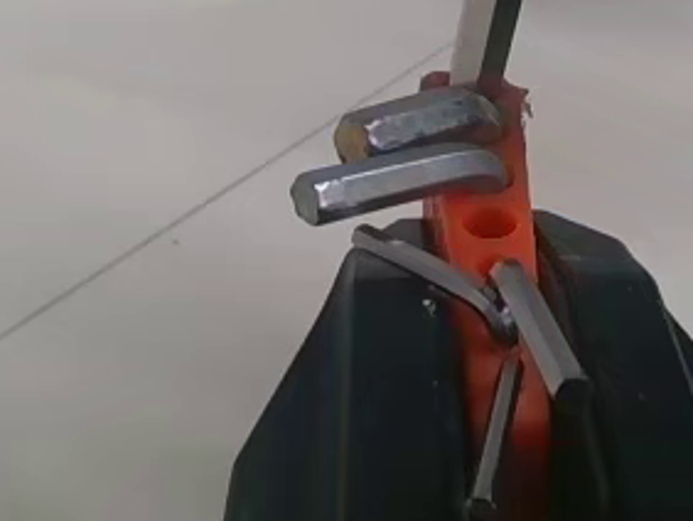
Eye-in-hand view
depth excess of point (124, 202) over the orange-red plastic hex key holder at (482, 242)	0.238 meters
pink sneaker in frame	Nope
